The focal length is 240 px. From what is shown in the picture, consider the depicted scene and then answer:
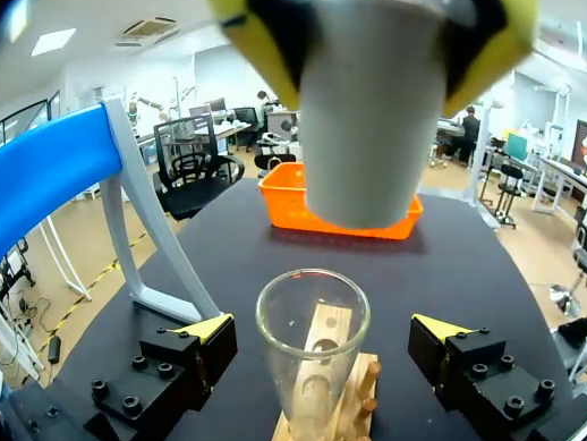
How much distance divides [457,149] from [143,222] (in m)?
4.961

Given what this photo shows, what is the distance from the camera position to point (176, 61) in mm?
4411

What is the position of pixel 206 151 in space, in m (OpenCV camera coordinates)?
(-0.626, -0.492, 1.594)

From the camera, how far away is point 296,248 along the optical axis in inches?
15.93

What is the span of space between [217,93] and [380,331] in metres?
6.109

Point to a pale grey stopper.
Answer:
[367,117]

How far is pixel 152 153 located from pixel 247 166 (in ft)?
7.402

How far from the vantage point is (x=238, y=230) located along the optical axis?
0.462 m

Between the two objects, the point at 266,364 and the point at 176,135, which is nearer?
the point at 266,364

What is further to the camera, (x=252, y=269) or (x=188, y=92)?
(x=188, y=92)

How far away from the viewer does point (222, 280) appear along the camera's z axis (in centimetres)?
34.3

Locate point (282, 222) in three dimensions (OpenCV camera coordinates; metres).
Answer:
(-0.020, 0.004, 0.457)

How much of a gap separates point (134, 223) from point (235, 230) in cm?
229.7

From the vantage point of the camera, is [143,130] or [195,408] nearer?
[195,408]

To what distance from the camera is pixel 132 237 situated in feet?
6.273

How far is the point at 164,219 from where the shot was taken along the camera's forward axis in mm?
209

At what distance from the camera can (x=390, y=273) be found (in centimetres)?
33.8

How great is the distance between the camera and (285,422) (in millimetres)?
158
